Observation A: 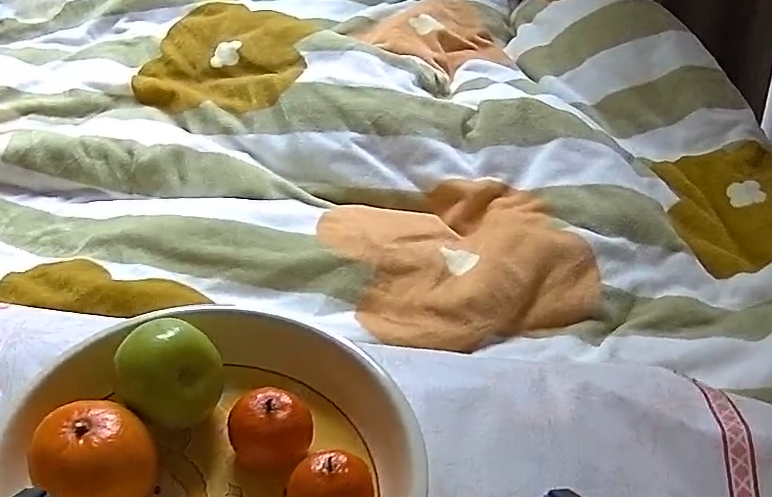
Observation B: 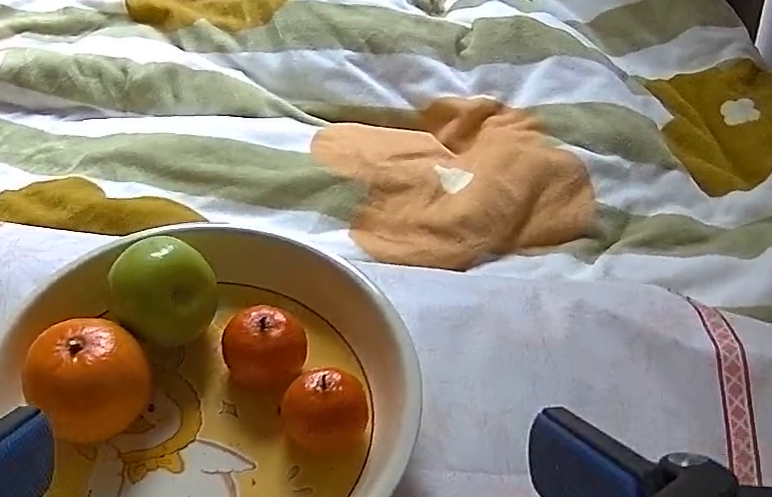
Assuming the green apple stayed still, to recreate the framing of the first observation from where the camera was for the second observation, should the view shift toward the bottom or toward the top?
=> toward the top
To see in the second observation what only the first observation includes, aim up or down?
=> up
